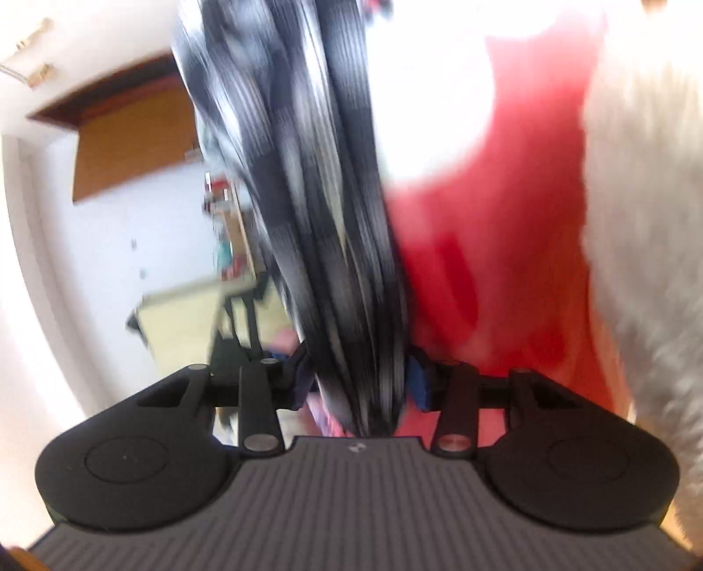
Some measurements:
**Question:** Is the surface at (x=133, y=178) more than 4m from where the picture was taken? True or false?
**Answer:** false

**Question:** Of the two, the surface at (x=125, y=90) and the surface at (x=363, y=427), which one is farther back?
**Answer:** the surface at (x=125, y=90)

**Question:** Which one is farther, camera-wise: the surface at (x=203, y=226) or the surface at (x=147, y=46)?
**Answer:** the surface at (x=203, y=226)

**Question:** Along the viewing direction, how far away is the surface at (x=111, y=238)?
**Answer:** approx. 2.26m

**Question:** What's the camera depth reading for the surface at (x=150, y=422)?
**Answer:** approx. 0.05m

